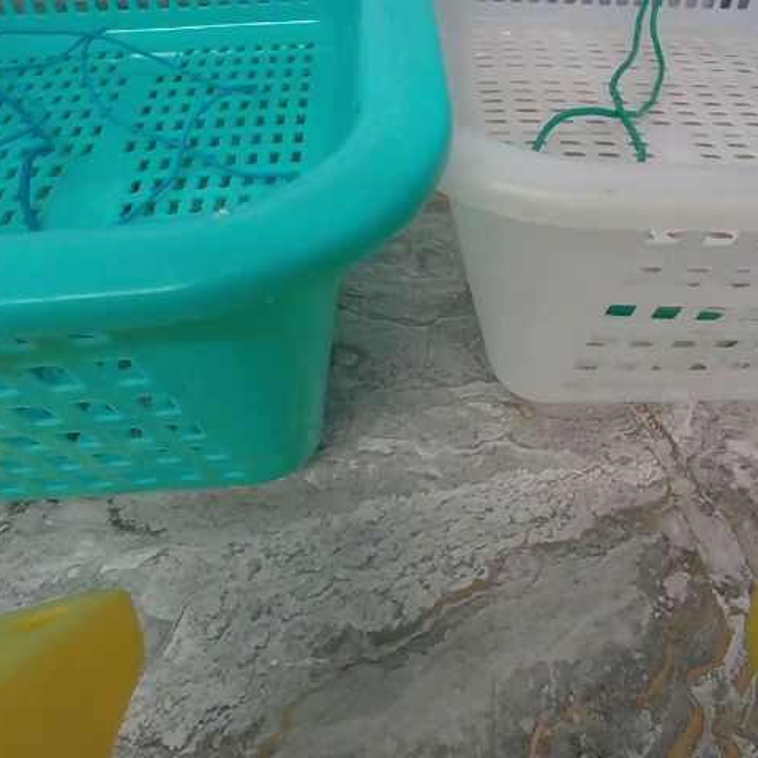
<question>Which horizontal and vertical shift centers the end effector on the teal basket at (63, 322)?</question>
<answer>3.9 cm to the left, 5.0 cm up</answer>
<question>Give me the range from the camera to the teal basket.</question>
<answer>6.3 cm</answer>
